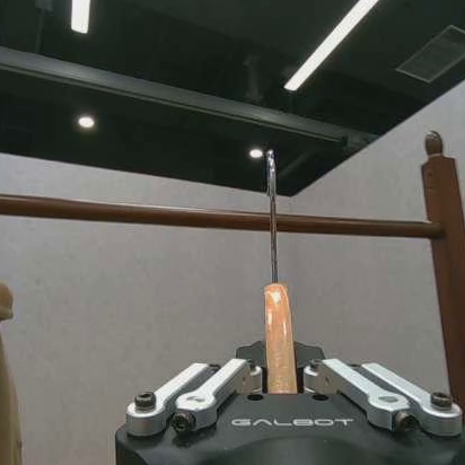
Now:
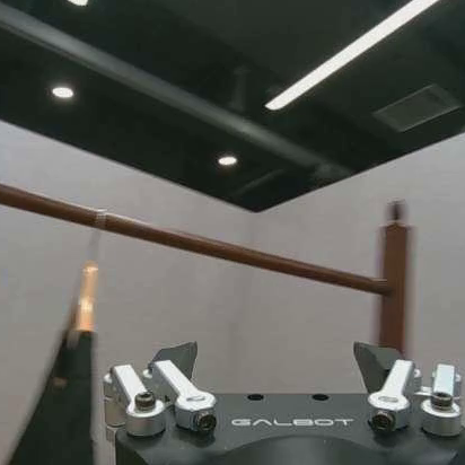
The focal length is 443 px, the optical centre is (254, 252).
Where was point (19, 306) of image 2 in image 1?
[80, 330]
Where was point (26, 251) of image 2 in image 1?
[76, 275]
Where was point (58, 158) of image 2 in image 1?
[87, 180]
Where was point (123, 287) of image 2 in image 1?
[175, 293]
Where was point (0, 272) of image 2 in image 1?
[56, 300]
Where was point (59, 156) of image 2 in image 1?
[88, 178]
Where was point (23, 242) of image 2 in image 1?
[71, 267]
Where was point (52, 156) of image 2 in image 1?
[82, 179]
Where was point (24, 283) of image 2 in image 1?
[80, 307]
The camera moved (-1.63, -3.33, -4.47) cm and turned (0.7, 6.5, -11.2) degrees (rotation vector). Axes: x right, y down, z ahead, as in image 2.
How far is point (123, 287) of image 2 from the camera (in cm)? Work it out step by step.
Match in image 1: (175, 293)
Lens distortion: small
Corrected for the turn = (175, 293) rotated by (-0.7, -6.5, 11.2) degrees = (115, 278)
Shift in y = 278 - 287 = -9 px, too small to triangulate
Depth ≈ 163.9 cm
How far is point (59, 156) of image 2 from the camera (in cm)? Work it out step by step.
Match in image 1: (88, 178)
Lens distortion: small
Corrected for the turn = (88, 178) rotated by (-0.7, -6.5, 11.2) degrees = (47, 143)
Shift in y = 143 - 156 = -13 px
Pixels from centre = 143 - 252 = -109 px
Depth = (focal length * move down - pixels from centre * move ahead) / shift = (443 * (-3.33) - (-109) * (-4.47)) / (-13) = (-1475.19 - 487.23) / (-13) = -1962.42 / (-13) = 151.0 cm
